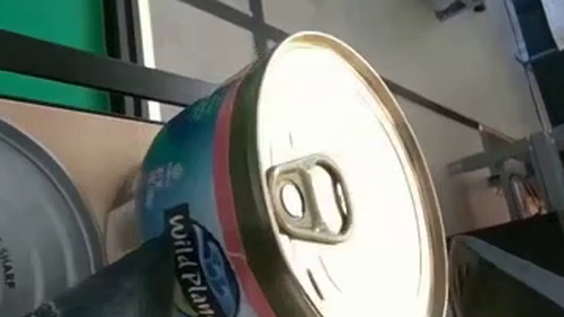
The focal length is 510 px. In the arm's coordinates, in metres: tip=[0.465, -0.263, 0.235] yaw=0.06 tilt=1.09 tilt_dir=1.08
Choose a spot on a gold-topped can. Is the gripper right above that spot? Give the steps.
Gold-topped can: pixel (317, 212)
Where the gripper would land: (308, 269)
Gap right in the picture ≈ 0.003 m
Gap up in the picture ≈ 0.014 m
Picture right, in the arm's axes = (cos(yaw), sin(yaw)) = (cos(0.06), sin(0.06)) = (0.998, 0.060)
Picture up, in the arm's axes = (-sin(yaw), cos(yaw)) = (-0.060, 0.998)
Move = gap right × picture right + gap up × picture up = 0.003 × (0.998, 0.060) + 0.014 × (-0.060, 0.998) = (0.002, 0.014) m
Goal = tip + move = (0.465, -0.263) + (0.002, 0.014) = (0.467, -0.249) m
Distance to move = √(0.002² + 0.014²) = 0.014 m
Lined up (within 0.02 m)? 0.014 < 0.02, so yes
